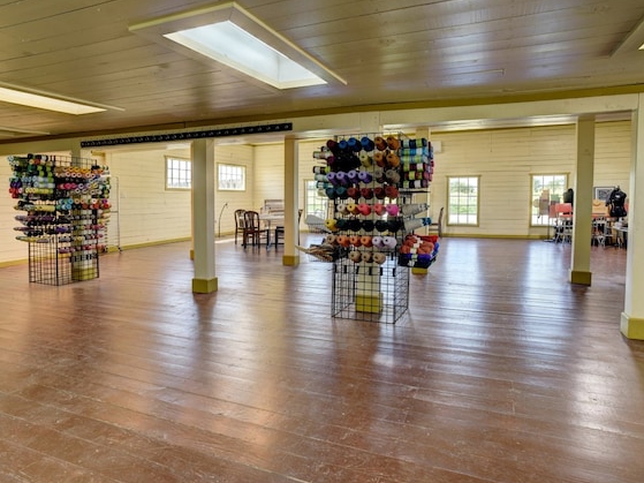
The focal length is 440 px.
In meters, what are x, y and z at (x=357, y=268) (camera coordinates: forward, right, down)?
(4.49, 0.37, 0.27)

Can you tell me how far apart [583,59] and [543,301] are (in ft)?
9.56

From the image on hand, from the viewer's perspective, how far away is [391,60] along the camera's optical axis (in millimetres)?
3003

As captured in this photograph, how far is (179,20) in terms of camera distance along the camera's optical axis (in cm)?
236

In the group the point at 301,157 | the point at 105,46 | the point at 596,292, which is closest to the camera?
the point at 105,46

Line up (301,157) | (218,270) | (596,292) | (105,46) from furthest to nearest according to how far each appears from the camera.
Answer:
(301,157) → (218,270) → (596,292) → (105,46)

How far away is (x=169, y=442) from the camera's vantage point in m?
2.15

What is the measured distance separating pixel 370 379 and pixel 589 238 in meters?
4.59

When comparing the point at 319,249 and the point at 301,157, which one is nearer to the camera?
the point at 319,249

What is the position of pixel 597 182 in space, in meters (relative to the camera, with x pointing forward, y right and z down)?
(11.43, 7.30, -1.56)

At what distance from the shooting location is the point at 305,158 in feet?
47.6

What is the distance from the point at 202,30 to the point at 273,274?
428cm

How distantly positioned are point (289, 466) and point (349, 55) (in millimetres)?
2463

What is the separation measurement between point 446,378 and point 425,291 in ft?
9.11

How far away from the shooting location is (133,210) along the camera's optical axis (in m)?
10.3

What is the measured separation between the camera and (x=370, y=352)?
3401mm

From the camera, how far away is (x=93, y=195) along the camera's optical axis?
252 inches

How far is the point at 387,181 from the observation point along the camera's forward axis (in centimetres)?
393

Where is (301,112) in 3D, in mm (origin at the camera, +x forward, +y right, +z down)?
(4756, -223, -1401)

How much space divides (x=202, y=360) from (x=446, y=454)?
6.21 ft

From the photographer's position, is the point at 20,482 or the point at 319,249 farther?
the point at 319,249

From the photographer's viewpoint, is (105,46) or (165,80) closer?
(105,46)

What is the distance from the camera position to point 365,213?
12.7 feet
